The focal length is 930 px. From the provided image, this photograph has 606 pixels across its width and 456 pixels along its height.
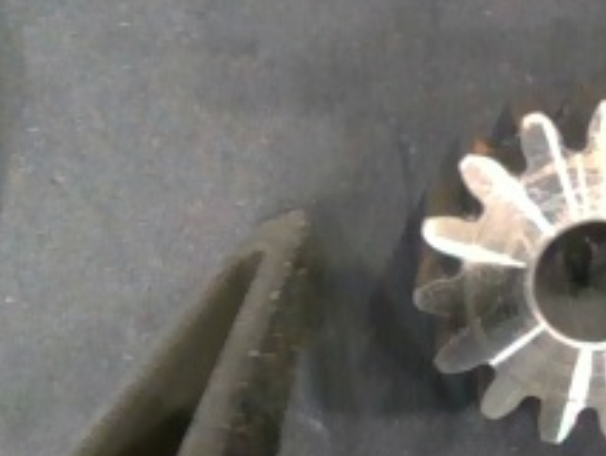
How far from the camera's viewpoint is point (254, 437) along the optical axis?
0.094m

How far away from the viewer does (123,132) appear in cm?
13.3

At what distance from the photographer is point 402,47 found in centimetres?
12.3

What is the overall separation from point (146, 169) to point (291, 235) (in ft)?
0.079

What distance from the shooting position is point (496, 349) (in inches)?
4.24

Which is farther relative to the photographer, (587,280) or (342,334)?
(342,334)

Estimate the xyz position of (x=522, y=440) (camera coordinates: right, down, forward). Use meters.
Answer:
(0.033, 0.032, 0.135)

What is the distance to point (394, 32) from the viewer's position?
0.403ft

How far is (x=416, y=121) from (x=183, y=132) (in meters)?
0.031

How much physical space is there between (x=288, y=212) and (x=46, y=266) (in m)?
0.035

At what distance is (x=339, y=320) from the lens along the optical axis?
13.4 cm

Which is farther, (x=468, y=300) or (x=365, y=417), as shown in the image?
(x=365, y=417)

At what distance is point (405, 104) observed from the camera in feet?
0.409

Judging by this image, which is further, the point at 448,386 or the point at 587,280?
the point at 448,386

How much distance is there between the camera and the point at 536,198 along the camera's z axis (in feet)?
0.348

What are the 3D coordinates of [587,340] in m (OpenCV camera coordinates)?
(0.033, 0.013, 0.104)

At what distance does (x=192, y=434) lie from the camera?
0.086m

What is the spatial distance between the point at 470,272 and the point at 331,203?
27 millimetres

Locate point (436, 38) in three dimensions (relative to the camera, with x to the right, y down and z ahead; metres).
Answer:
(0.018, -0.025, 0.122)

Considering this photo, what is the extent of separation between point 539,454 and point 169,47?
0.078 meters

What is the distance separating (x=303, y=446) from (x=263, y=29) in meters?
0.060
